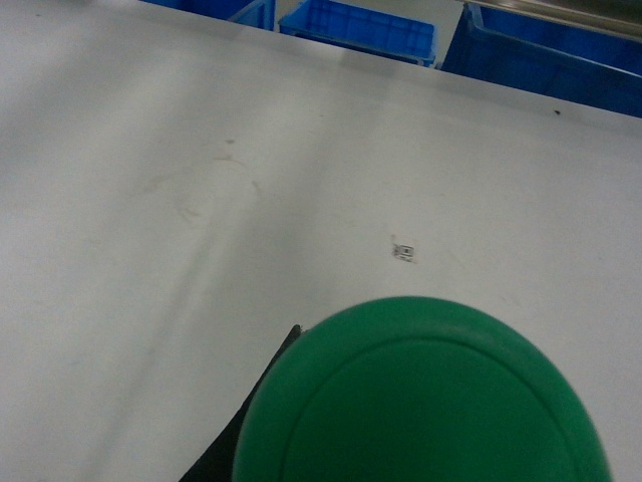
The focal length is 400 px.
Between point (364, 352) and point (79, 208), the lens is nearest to point (364, 352).
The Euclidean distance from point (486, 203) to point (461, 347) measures twenty-five centimetres.
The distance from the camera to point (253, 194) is twenty-eight centimetres.
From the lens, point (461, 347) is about seven centimetres away.
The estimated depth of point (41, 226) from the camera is twenty-four centimetres.
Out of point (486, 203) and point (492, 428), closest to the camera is point (492, 428).
